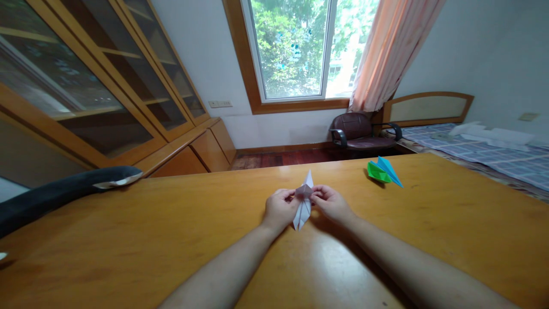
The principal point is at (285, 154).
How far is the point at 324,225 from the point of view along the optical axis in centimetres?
34.5

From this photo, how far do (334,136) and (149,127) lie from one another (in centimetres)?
163.6

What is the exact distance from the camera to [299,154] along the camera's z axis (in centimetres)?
195.9

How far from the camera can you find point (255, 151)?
1981 mm

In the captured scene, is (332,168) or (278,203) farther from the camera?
(332,168)

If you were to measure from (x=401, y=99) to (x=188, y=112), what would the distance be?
216.8 centimetres

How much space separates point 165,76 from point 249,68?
699 mm

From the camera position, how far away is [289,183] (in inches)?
19.65

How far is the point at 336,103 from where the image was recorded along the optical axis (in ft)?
5.380

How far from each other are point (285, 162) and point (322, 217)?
1.452m

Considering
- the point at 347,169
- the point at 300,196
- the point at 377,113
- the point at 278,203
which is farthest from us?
the point at 377,113

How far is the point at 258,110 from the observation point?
1595 mm

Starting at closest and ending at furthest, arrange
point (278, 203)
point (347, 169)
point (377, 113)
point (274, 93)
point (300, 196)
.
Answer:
1. point (278, 203)
2. point (300, 196)
3. point (347, 169)
4. point (377, 113)
5. point (274, 93)

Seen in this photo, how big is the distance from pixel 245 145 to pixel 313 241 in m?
1.825

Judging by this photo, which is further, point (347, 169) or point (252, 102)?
point (252, 102)

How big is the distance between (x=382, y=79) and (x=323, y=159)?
1.296m

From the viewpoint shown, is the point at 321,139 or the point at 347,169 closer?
the point at 347,169

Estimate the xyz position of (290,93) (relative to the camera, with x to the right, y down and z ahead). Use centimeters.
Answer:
(18.9, -307.8, 508.9)

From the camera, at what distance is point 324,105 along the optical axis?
1.634m

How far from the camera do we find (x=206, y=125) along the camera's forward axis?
1.314 meters

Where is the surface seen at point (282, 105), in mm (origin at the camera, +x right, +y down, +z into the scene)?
(-30, -758, 1578)

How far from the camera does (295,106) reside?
159.9 centimetres

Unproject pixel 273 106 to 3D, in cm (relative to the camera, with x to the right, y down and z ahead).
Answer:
(-14.4, -74.6, 156.7)
